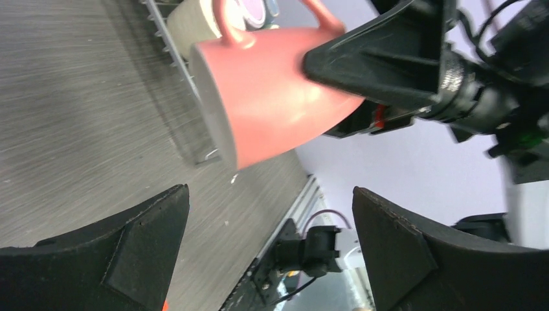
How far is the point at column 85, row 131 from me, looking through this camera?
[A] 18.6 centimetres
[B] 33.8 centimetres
B
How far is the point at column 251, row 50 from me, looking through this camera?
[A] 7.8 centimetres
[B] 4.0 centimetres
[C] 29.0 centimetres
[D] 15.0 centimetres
D
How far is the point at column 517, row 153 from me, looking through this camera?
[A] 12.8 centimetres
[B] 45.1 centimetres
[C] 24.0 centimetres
C
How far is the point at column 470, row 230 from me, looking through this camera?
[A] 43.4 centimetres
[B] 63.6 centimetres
A
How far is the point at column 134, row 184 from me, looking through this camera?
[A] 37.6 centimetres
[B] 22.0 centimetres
A
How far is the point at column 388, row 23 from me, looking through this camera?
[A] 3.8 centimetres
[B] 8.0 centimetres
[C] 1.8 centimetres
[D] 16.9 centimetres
D
